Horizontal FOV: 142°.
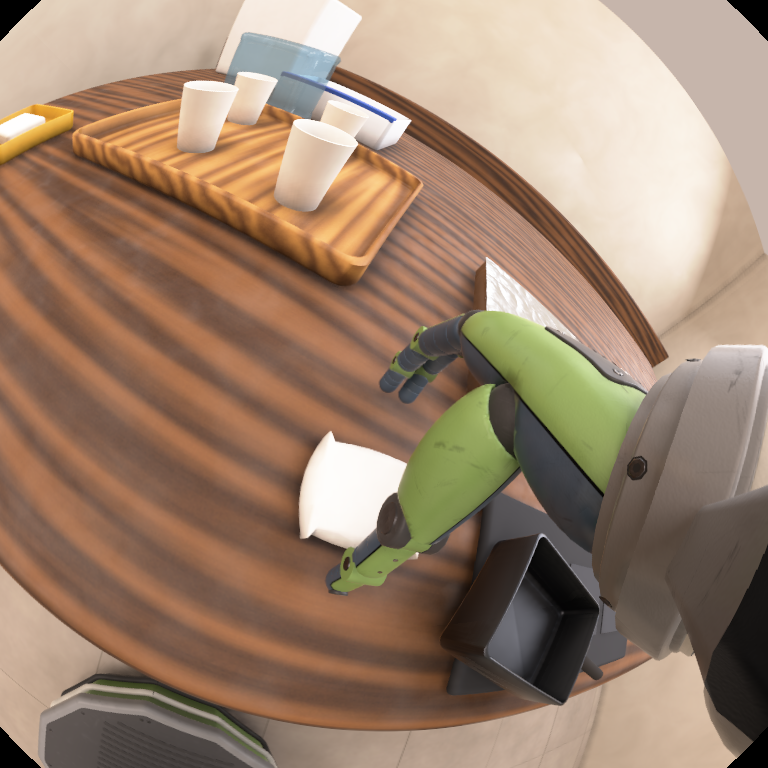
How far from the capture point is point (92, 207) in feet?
0.58

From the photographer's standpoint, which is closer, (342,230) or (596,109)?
(342,230)

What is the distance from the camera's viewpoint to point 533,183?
1602 mm

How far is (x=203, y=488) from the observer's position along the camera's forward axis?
0.497 ft

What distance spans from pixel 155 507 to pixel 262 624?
89 millimetres

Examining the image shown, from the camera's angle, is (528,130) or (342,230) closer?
(342,230)

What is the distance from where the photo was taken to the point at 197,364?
18.4cm

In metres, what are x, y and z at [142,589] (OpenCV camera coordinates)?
(-0.130, 0.110, 0.104)

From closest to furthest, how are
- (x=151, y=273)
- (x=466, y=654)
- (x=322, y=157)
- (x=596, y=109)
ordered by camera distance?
1. (x=466, y=654)
2. (x=151, y=273)
3. (x=322, y=157)
4. (x=596, y=109)

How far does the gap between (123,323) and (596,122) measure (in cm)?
239.8

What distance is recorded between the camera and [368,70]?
125.7cm

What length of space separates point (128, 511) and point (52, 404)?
8.8 cm

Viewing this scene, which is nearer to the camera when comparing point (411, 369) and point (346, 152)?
point (411, 369)

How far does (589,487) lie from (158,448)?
0.20 meters

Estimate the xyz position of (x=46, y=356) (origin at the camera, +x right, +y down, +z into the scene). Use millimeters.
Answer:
(-230, -19, 120)

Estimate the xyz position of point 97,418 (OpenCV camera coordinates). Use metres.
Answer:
(-0.175, 0.021, 0.131)

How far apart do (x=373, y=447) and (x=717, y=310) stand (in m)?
3.14

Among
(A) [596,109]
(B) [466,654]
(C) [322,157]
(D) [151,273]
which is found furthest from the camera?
(A) [596,109]

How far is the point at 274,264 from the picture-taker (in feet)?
0.85

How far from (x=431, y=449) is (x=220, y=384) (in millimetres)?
159

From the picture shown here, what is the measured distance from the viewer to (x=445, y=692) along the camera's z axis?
14.4 centimetres

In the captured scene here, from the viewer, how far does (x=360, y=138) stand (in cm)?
55.8

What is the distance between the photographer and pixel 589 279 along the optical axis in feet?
5.16
